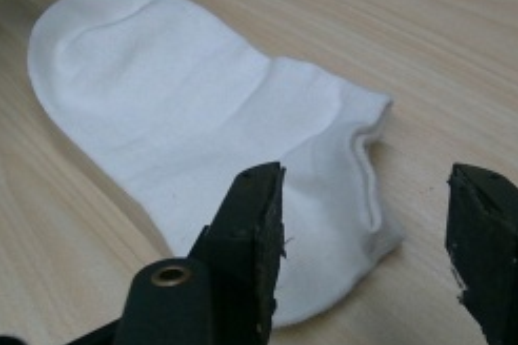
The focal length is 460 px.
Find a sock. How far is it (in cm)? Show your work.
Pixel: (182, 108)
Endpoints: (155, 223), (269, 59)
Size in pixels = sqrt((269 - 155)^2 + (223 - 59)^2) = 200 px
Actual size ≈ 7.9 cm
Depth = focal length * actual size / size in pixels = 460 * 7.9 / 200 = 18.2 cm
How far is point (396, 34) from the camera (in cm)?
20.3
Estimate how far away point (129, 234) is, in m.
0.16
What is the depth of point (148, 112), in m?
0.18
